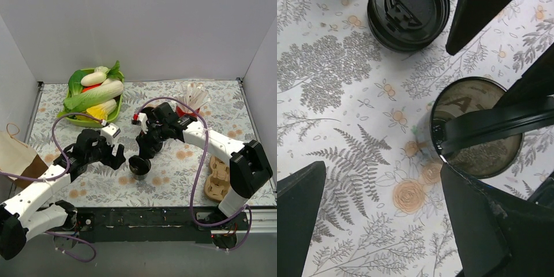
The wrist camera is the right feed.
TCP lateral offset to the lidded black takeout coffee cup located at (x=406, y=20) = 2.5 cm right
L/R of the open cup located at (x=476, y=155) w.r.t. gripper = Right
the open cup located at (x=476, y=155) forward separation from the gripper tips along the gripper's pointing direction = 9.1 cm
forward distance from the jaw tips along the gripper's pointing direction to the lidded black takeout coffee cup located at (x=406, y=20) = 18.5 cm
